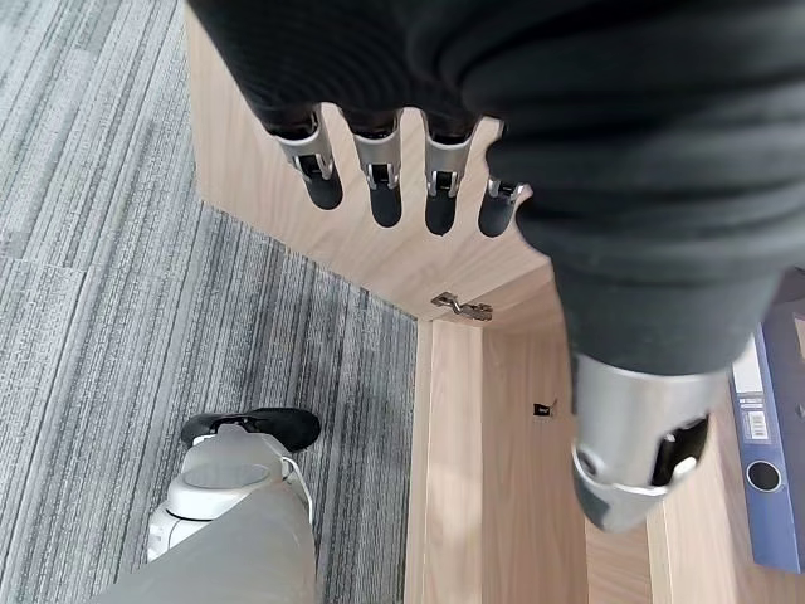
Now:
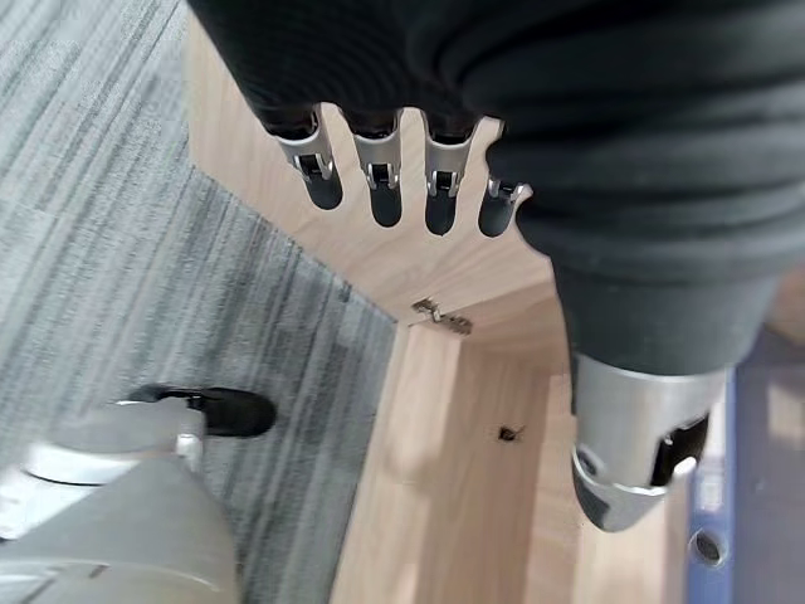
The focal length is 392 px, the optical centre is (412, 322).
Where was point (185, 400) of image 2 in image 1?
[238, 425]
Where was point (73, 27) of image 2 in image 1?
[66, 87]
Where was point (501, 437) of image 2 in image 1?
[536, 413]
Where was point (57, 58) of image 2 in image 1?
[57, 120]
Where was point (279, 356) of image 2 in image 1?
[313, 369]
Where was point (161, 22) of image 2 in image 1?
[148, 68]
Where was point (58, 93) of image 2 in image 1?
[64, 153]
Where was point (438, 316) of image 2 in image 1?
[458, 307]
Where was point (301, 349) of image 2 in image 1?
[331, 359]
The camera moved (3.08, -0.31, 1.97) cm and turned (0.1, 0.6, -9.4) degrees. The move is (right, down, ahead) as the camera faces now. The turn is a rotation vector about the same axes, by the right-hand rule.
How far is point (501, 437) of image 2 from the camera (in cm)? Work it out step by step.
Match in image 1: (536, 413)
Lens distortion: small
Corrected for the turn = (536, 413) rotated by (-0.1, -0.6, 9.4) degrees = (515, 432)
Shift in x = 515 - 501 = 14 px
Pixels from centre = 515 - 412 = 103 px
Depth = (focal length · move right - pixels from centre · move ahead) / shift = (392 · 3.08 - 103 · 1.97) / 14 = (1207.36 - 202.91) / 14 = 1004.45 / 14 = 71.7 cm
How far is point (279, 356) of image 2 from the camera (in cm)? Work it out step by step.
Match in image 1: (313, 369)
Lens distortion: small
Corrected for the turn = (313, 369) rotated by (-0.1, -0.6, 9.4) degrees = (302, 353)
Shift in x = 302 - 279 = 23 px
Pixels from centre = 302 - 412 = -110 px
Depth = (focal length · move right - pixels from centre · move ahead) / shift = (392 · 3.08 - (-110) · 1.97) / 23 = (1207.36 - (-216.7)) / 23 = 1424.06 / 23 = 61.9 cm
